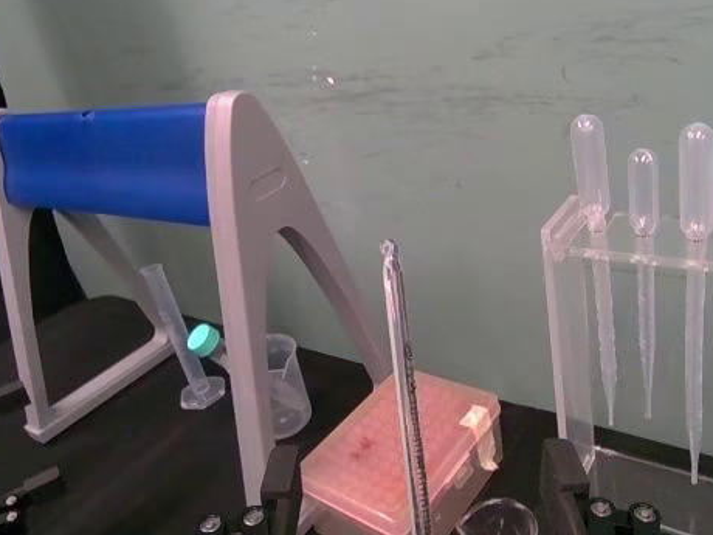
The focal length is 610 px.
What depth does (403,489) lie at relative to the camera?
1.141 ft

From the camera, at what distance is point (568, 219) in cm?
30.4

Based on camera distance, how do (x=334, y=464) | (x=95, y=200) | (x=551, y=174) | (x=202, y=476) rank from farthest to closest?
(x=551, y=174)
(x=202, y=476)
(x=95, y=200)
(x=334, y=464)

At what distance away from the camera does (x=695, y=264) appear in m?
0.264

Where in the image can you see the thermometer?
[409,441]

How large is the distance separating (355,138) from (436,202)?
0.442 feet

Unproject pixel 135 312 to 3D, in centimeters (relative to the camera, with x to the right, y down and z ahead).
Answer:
(-26.4, 5.3, 74.7)

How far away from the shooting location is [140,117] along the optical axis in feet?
1.223

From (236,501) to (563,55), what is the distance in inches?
19.01

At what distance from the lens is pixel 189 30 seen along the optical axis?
0.877 m

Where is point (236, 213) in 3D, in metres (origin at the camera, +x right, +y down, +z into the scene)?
(-0.064, -0.029, 0.329)

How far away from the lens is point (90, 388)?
23.26 inches

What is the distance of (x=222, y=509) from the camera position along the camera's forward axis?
442mm

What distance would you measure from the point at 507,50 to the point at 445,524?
449mm

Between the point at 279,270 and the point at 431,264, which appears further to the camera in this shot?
the point at 279,270

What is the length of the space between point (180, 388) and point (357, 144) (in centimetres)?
37.5

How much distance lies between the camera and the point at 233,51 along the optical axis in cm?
84.5

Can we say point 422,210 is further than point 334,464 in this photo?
Yes
